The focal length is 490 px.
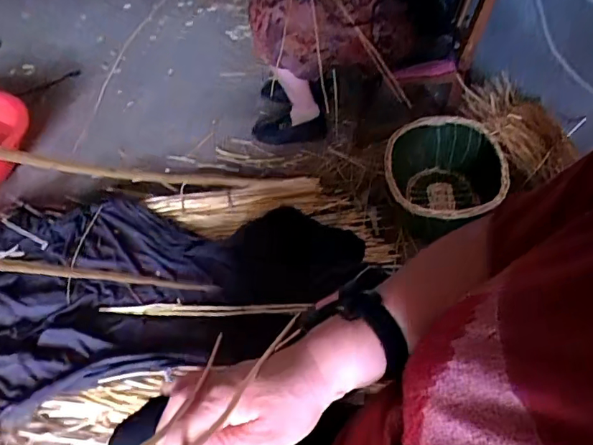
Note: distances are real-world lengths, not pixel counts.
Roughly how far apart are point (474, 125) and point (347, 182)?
17.12 inches

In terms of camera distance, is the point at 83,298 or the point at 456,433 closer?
the point at 456,433

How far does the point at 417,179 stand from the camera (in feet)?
5.214

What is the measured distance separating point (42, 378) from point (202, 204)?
2.023 feet

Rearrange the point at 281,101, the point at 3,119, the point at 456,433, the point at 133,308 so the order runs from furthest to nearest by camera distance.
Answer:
1. the point at 281,101
2. the point at 3,119
3. the point at 133,308
4. the point at 456,433

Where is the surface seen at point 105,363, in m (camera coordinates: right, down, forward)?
(-0.389, 0.288, 1.008)

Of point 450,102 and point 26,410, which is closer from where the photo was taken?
point 26,410

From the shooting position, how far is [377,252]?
4.451 feet

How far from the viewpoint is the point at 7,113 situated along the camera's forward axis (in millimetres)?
1676

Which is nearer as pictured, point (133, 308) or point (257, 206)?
point (133, 308)

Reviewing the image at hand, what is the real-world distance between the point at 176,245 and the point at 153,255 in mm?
64

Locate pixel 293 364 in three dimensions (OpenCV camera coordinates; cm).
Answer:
(-0.2, 10.8, 37.6)

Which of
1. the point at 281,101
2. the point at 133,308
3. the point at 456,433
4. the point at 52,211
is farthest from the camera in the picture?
the point at 281,101

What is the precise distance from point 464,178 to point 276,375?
4.435 ft

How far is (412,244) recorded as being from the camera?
1414 millimetres

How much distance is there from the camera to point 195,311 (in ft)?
3.755

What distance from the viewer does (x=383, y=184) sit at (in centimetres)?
161.0

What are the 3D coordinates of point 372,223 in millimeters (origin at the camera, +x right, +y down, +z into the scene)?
(225, 3, 1457)

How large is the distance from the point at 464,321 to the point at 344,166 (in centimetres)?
147.2

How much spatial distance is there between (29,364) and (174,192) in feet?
1.997

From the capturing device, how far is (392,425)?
0.360m

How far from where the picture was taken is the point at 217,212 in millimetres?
1424

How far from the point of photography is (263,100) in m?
2.124
